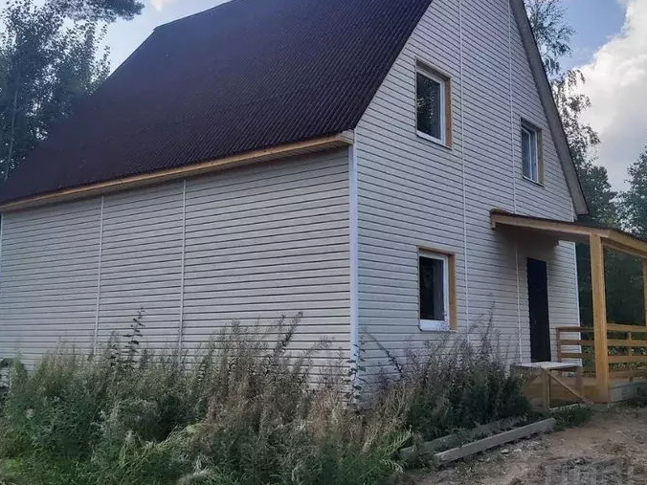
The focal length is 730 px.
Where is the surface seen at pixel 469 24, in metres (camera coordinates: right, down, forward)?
(2.50, -3.76, 12.69)

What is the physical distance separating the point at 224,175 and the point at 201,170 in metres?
0.35

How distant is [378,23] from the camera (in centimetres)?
1100

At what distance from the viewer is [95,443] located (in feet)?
23.7

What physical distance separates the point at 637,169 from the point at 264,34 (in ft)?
77.3

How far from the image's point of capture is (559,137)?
1535 centimetres

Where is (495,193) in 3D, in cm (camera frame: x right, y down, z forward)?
(296, -85, 1293)

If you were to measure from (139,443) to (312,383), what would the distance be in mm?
2859

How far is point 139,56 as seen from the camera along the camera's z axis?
650 inches

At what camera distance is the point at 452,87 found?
12.0m

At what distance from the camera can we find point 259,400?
277 inches

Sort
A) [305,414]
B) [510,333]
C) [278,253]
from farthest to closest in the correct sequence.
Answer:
[510,333]
[278,253]
[305,414]

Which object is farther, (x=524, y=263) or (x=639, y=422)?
(x=524, y=263)

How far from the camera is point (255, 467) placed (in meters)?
6.20

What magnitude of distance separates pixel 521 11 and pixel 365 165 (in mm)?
6688

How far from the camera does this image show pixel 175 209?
1111cm

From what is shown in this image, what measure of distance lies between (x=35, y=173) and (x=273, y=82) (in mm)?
5555

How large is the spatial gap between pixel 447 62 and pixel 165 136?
15.5 ft

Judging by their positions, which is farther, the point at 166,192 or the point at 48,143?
the point at 48,143

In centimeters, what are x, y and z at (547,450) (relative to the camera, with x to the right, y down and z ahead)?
(257, 239, 877)

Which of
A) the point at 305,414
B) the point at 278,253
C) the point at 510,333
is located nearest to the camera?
the point at 305,414

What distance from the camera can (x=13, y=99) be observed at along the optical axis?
18038mm
